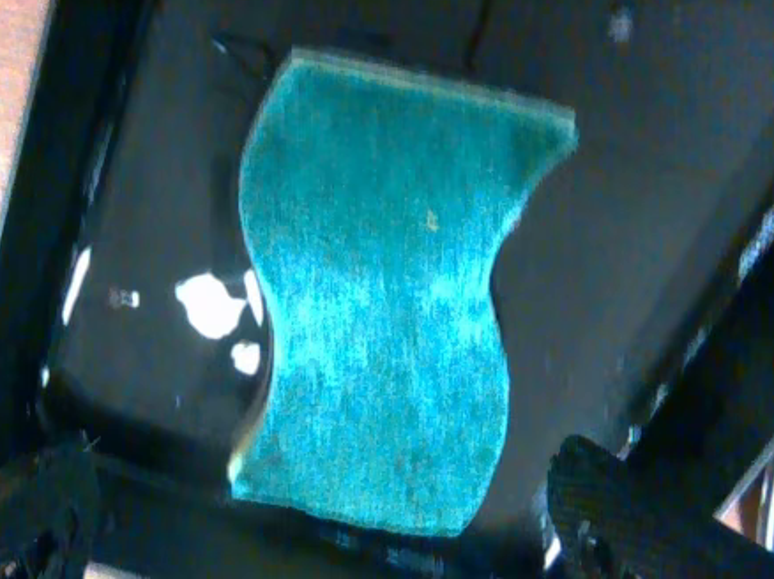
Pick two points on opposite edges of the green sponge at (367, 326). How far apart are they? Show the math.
Real size ≈ 13.7 cm
Opposite edges: (323, 516), (426, 76)
Size in pixels = √((426 - 323)² + (516 - 76)²) = 452 px
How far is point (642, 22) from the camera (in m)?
0.143
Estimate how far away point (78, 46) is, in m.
0.126
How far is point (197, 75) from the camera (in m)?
0.146
